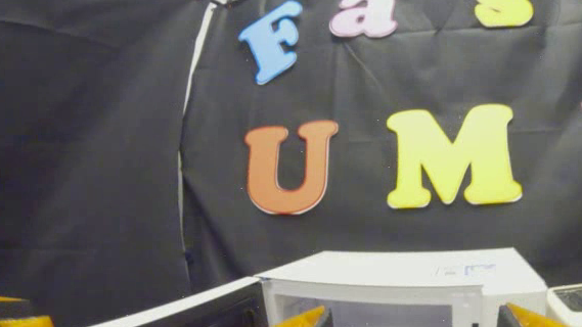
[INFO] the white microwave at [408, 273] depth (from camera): 17.0 inches
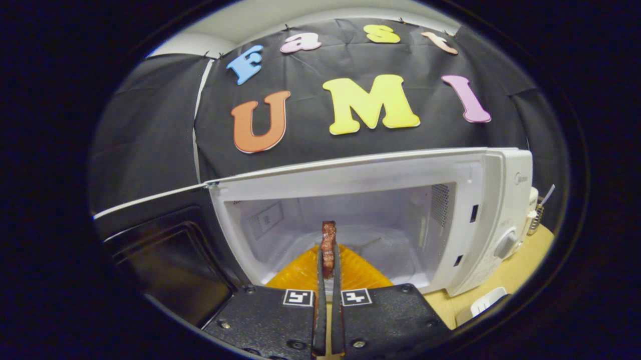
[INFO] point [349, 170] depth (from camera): 4.9 inches
